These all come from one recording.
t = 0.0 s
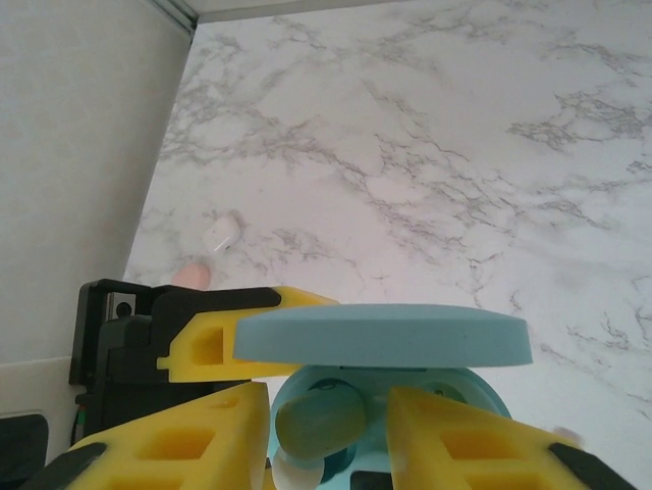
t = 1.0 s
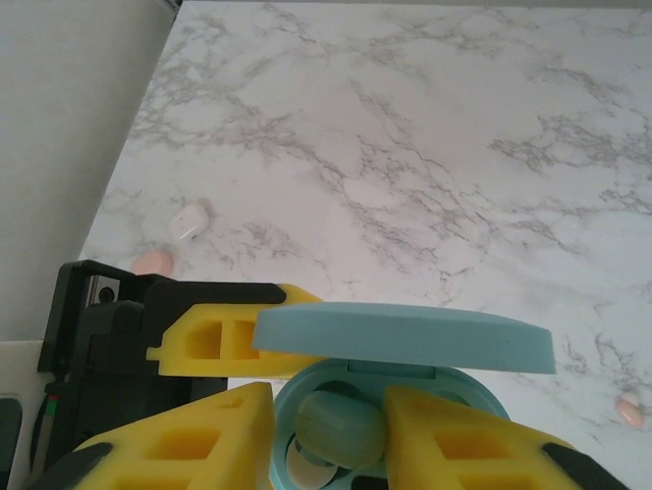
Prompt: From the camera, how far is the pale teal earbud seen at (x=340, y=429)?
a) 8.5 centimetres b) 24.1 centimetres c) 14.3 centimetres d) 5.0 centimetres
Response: a

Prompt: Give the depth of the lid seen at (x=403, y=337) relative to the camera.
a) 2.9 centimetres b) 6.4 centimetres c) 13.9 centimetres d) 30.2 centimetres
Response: b

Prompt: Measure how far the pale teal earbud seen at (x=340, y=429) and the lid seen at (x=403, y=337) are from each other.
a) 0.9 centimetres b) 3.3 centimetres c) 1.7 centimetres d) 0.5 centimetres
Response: b

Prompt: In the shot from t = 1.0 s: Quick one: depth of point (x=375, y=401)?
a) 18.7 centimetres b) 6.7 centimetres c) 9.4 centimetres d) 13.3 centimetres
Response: c

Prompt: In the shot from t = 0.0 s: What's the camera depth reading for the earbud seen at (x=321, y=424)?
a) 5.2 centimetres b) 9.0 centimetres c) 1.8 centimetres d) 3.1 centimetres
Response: b

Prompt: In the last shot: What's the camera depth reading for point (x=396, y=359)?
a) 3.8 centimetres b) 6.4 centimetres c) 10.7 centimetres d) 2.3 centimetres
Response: b

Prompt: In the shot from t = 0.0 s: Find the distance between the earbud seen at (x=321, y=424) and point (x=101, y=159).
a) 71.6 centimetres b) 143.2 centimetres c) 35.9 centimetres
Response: a

